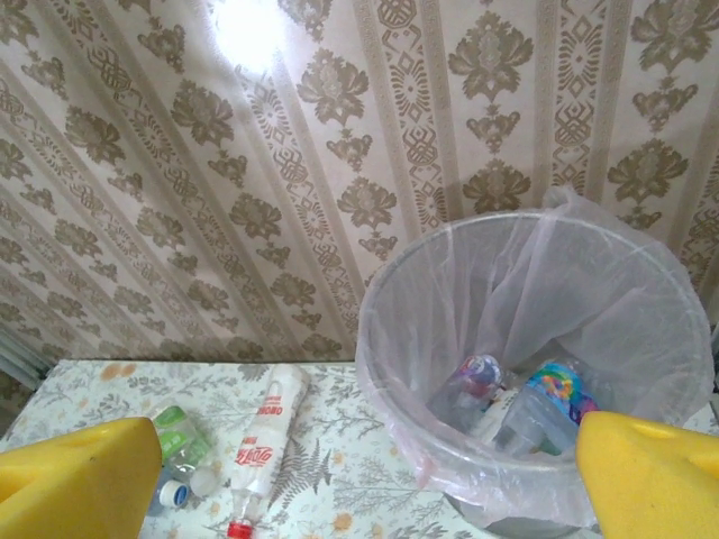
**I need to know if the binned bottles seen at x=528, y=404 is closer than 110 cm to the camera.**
yes

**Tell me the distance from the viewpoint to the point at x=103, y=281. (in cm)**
67.6 cm

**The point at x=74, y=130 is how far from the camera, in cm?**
48.1 cm

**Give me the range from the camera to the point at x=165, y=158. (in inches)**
19.4 in

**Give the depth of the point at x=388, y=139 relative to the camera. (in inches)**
17.3 in

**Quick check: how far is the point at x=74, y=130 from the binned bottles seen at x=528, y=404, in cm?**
57.3 cm

